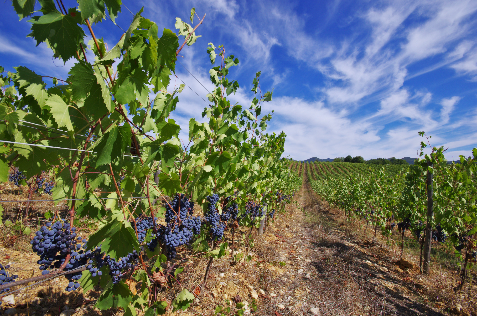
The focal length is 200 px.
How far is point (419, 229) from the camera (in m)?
2.643
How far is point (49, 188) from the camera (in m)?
2.450
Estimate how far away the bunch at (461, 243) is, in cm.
208.0
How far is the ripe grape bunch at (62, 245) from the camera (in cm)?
66.0
